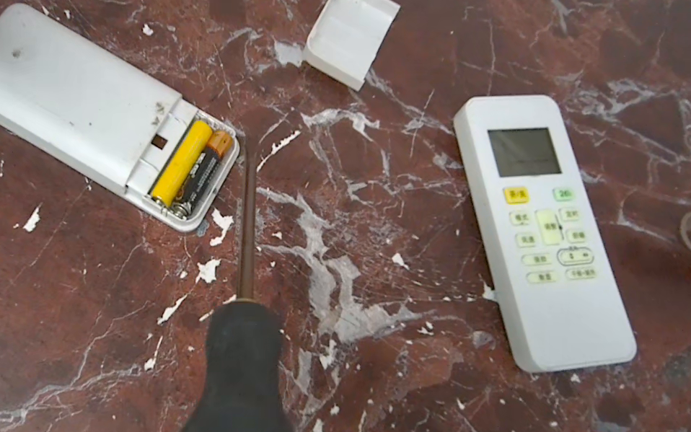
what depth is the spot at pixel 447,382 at 24.2 centimetres
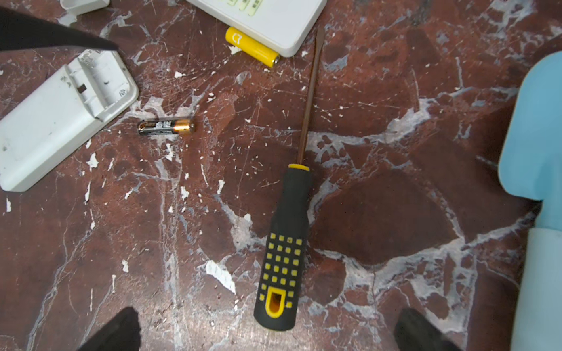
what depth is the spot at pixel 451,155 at 18.5 centimetres
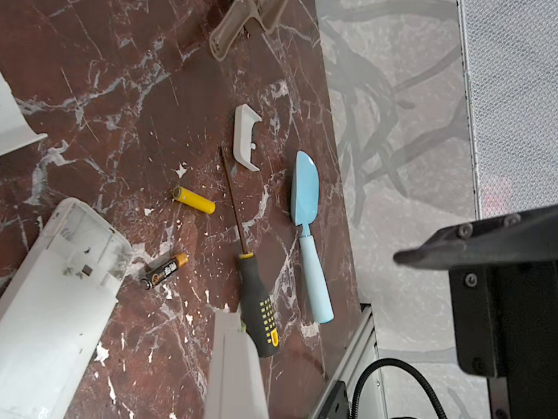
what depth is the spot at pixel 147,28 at 29.0 centimetres
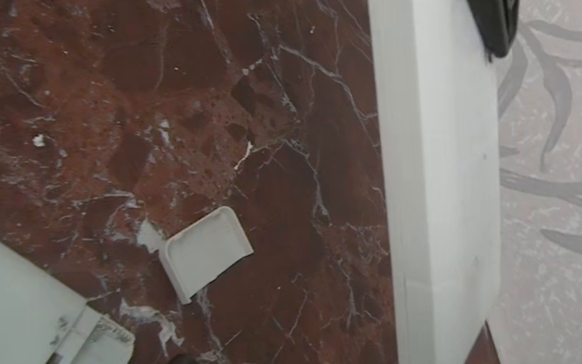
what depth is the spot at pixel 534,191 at 52.4 centimetres
